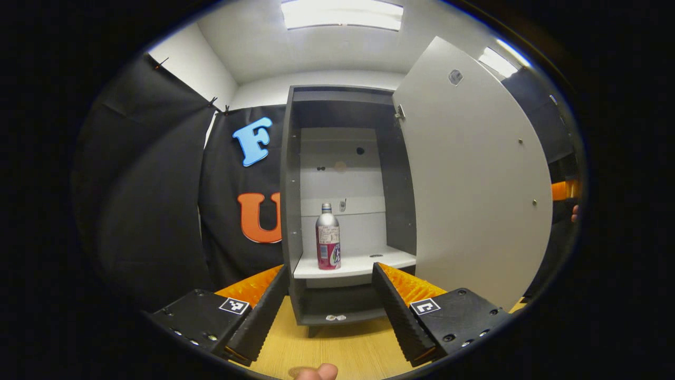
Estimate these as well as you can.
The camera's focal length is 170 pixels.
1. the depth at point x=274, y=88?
approx. 1.390 m
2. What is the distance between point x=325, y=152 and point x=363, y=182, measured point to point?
approx. 0.212 m
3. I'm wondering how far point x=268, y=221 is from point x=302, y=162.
approx. 0.381 m
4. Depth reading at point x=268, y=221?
approx. 0.777 m
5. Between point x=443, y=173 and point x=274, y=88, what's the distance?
approx. 1.831 m
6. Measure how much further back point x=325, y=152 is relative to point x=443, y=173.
approx. 0.381 m
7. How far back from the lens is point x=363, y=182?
approx. 0.677 m
